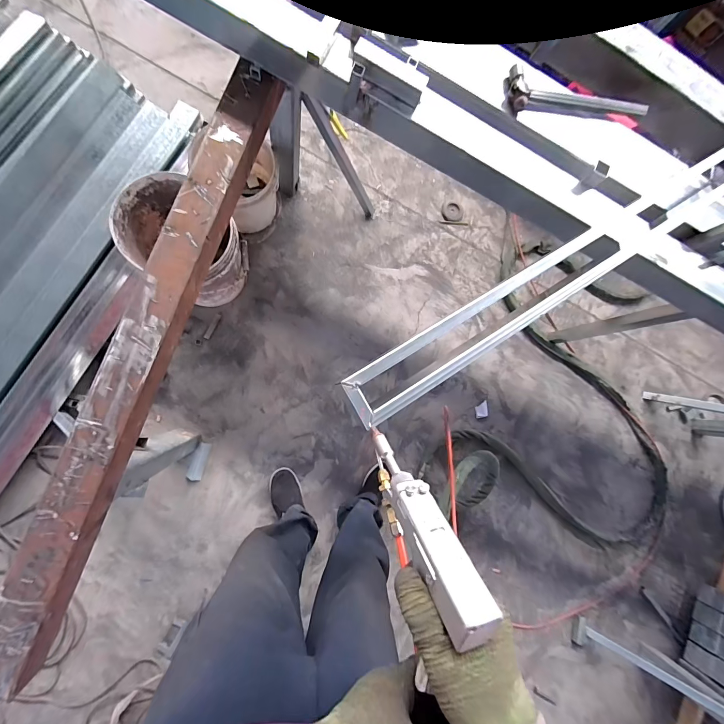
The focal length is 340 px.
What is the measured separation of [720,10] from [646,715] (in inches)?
107.47

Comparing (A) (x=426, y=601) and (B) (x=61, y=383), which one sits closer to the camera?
(A) (x=426, y=601)

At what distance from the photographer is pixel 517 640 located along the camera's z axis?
1.378 meters

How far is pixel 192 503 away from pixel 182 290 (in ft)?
2.876

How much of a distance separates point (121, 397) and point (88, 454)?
0.109m

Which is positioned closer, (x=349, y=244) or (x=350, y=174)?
(x=350, y=174)

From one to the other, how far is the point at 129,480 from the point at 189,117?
124.0 centimetres

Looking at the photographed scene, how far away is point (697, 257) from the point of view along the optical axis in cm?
76.9

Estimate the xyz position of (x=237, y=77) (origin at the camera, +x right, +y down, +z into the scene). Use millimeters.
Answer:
(-247, -562, 671)

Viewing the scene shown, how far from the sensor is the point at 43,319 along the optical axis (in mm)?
1139

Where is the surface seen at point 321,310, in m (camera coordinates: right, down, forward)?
(-0.157, -0.202, 1.332)

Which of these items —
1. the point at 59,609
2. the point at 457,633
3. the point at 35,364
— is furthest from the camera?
the point at 35,364

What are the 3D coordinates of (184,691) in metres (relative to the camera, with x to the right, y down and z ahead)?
(-0.230, 0.425, 0.439)

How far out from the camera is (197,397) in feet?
4.044

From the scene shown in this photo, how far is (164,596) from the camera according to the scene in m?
1.169

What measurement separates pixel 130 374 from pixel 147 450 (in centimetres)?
31.2

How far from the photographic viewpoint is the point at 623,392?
1535mm

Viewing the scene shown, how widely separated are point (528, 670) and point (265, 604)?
1401 mm

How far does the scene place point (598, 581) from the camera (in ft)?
4.857

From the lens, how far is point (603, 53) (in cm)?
74.4

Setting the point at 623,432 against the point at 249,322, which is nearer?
the point at 249,322

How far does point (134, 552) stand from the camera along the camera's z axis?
1.155 metres

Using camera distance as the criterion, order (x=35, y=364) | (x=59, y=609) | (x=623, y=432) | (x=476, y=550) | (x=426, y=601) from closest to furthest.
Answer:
(x=426, y=601) < (x=59, y=609) < (x=35, y=364) < (x=476, y=550) < (x=623, y=432)
